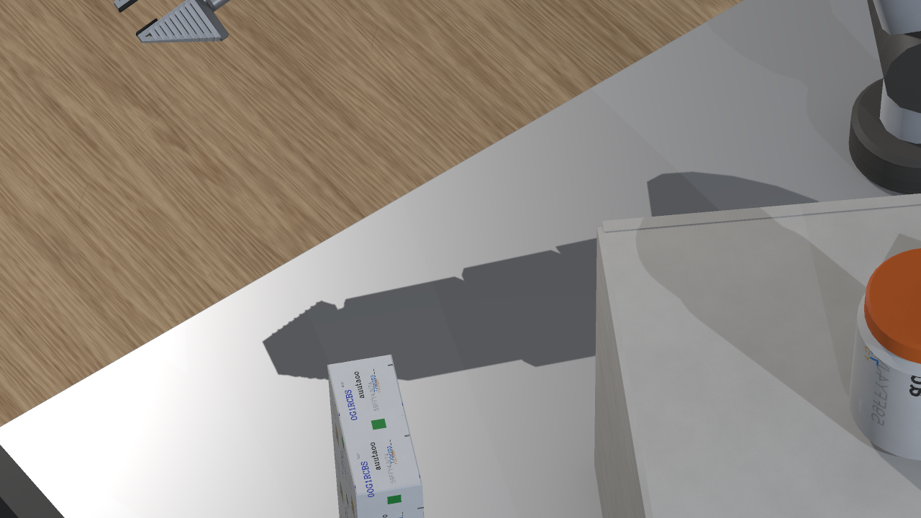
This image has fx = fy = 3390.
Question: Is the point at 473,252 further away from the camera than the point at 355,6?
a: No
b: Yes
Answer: a

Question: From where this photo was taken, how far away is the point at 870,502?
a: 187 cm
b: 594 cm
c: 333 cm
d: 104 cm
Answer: a

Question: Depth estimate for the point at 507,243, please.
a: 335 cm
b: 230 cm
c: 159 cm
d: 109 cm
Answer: b

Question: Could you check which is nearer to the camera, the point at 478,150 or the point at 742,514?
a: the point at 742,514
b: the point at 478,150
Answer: a

